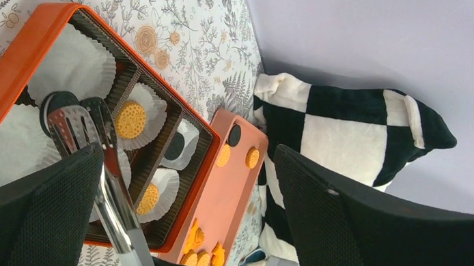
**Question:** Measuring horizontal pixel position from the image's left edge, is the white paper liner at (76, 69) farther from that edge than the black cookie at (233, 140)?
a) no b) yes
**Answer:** a

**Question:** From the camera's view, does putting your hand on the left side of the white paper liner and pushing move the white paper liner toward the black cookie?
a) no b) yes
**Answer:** b

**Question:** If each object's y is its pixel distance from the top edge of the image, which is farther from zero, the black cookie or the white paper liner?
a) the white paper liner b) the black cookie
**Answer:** b

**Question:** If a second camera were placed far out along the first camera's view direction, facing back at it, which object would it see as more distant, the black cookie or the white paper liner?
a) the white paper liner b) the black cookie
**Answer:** a

